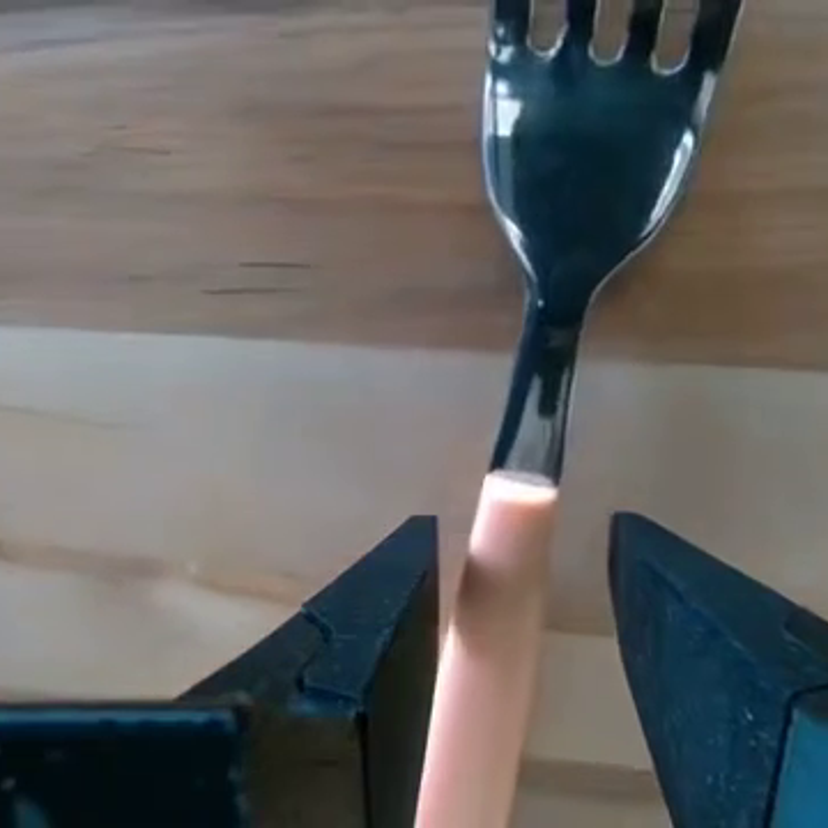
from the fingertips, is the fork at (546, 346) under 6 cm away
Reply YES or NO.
YES
